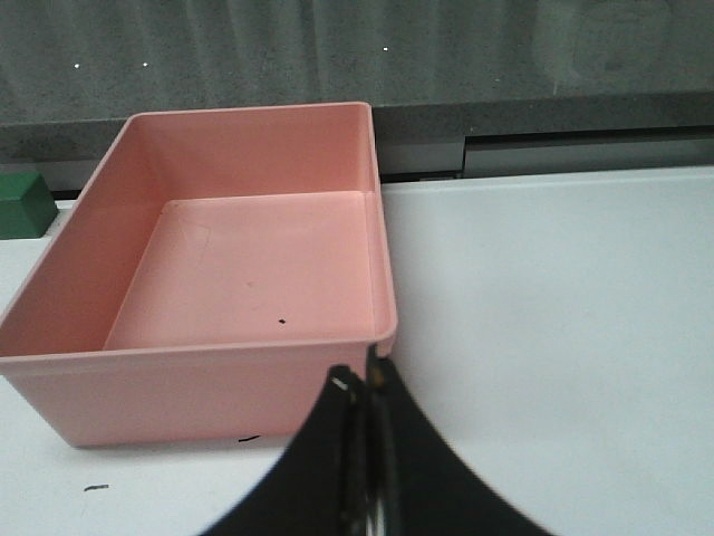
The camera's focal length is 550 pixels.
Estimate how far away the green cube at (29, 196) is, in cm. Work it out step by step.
Real size ≈ 6.7 cm
Opposite edges: (29, 172), (29, 237)
Apparent size = 237 − 172 = 65 px
Distance = focal length × real size / apparent size = 550 × 6.7 / 65 = 56.7 cm
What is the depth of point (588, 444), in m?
0.366
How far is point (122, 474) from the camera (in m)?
0.360
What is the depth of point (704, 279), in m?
0.479
